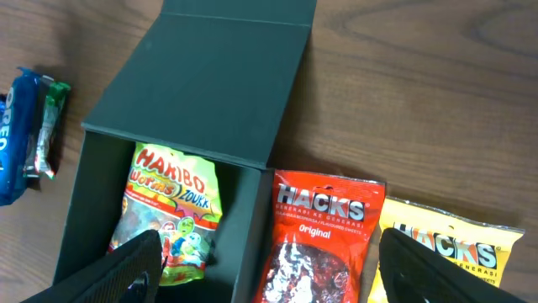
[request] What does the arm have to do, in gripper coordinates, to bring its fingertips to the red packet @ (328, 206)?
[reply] 62 millimetres right; 96 millimetres down; 158 millimetres forward
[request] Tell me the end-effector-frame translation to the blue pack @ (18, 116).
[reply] 332 millimetres left; 37 millimetres down; 271 millimetres forward
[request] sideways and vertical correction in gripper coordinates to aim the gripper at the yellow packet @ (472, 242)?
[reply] 191 millimetres right; 112 millimetres down
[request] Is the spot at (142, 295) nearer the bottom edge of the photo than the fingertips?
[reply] yes
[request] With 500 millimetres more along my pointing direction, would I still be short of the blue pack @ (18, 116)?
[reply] no
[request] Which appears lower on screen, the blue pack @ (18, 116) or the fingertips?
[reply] the fingertips
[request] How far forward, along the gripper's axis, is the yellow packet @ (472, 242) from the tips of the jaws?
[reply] 124 millimetres
